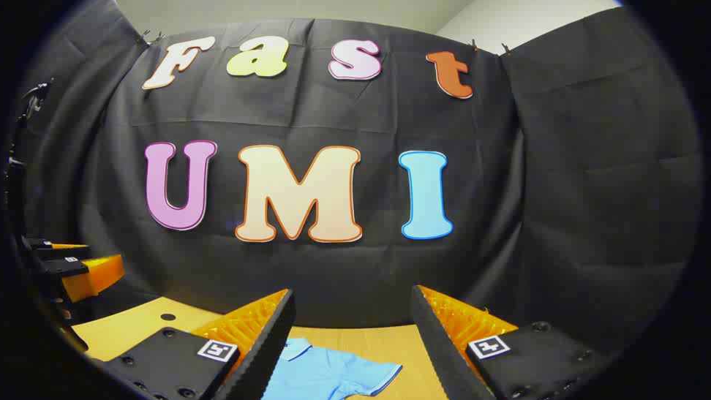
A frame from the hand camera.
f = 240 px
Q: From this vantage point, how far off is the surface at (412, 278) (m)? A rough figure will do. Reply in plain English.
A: Relative to the camera, the surface at (412, 278) sits at a depth of 0.67m.
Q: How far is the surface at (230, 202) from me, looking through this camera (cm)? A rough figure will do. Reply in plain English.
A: The distance from the camera to the surface at (230, 202) is 60cm.
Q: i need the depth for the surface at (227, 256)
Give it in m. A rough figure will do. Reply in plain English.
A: Measured from the camera, the surface at (227, 256) is 0.59m away.
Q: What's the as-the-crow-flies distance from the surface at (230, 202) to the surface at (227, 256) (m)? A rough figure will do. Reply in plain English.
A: Going straight from the surface at (230, 202) to the surface at (227, 256) covers 0.18m.
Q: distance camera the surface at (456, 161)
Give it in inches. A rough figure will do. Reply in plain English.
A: From where the picture was taken, the surface at (456, 161) is about 30in away.
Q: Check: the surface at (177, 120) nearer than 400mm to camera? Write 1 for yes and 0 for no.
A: 0
